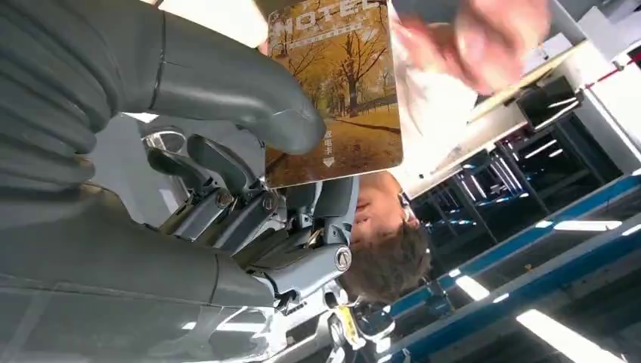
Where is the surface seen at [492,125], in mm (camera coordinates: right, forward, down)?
(1482, 2815, -511)

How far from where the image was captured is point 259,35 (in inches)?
22.51

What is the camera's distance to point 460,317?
12.521 ft

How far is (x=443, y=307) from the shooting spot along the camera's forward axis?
13.233 ft

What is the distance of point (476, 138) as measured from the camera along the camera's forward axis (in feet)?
9.304

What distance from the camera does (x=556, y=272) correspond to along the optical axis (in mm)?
3604

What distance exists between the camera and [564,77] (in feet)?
8.641

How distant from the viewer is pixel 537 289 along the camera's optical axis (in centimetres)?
365.3

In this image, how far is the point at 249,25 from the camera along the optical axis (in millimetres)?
537

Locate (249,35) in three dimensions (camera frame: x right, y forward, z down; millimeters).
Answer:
(-123, 561, -256)

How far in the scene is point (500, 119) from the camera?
2.804 m
